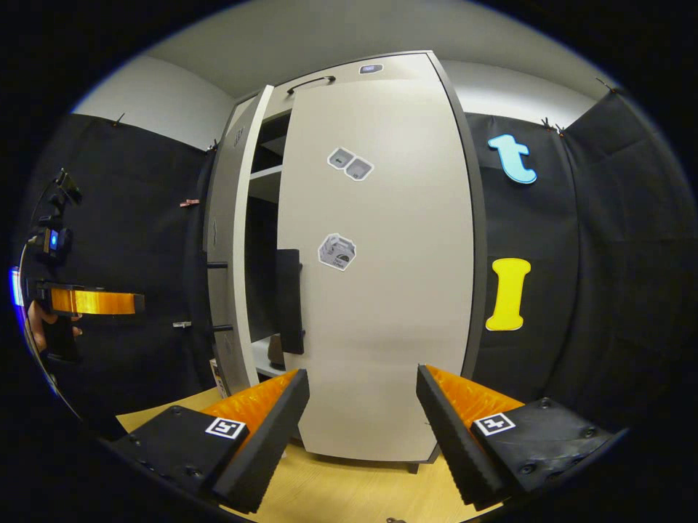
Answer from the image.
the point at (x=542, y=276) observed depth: 0.60 meters
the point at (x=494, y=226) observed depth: 0.68 meters
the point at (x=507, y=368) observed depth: 0.63 meters
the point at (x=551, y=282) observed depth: 0.58 meters
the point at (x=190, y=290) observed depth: 0.80 meters
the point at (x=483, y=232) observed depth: 0.24 meters
